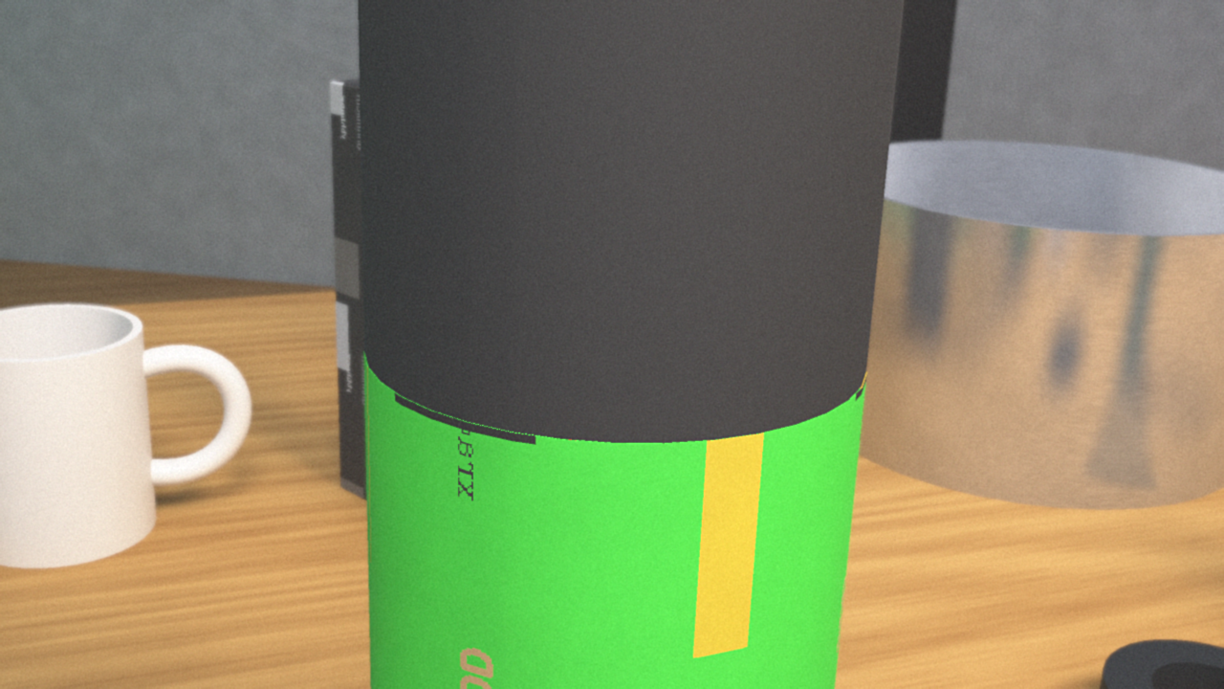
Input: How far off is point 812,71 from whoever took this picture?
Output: 7.7 in
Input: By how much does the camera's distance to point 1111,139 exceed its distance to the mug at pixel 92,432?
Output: 100.9 in
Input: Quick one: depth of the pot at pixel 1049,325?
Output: 21.2 in
